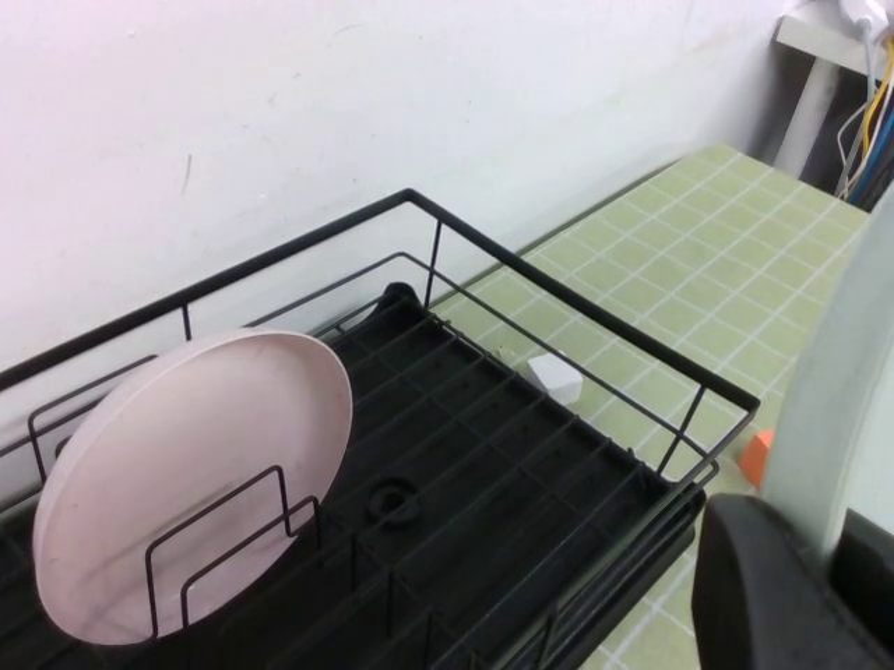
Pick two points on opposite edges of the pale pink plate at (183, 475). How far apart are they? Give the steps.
Actual span ~ 18.9 cm
Edge pixels: (47, 613), (328, 349)
Span in pixels = sqrt((328 - 47)**2 + (613 - 349)**2) = 386 px
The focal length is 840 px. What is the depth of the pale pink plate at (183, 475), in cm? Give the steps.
Depth = focal length * actual span / span in pixels = 840 * 18.9 / 386 = 41.1 cm
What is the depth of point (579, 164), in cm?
85.4
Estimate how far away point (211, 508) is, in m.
0.470
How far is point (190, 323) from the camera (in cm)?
58.7
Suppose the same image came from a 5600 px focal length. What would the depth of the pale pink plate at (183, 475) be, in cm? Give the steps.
Depth = focal length * actual span / span in pixels = 5600 * 18.9 / 386 = 274.2 cm
